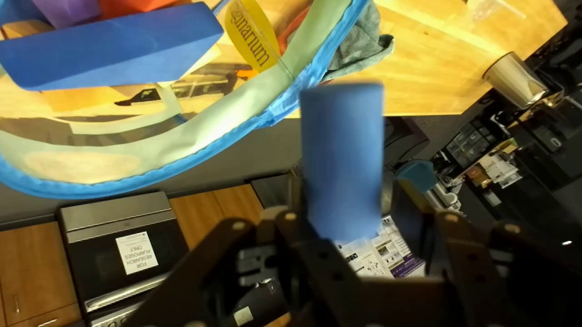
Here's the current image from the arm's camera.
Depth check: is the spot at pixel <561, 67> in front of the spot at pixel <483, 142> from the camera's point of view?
Yep.

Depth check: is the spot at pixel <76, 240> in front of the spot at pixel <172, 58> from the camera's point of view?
Nope.

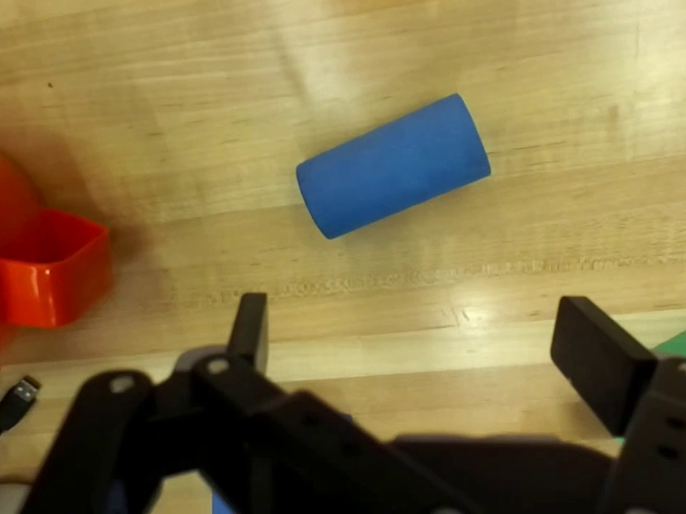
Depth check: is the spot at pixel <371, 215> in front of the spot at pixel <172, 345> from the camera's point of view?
Yep.

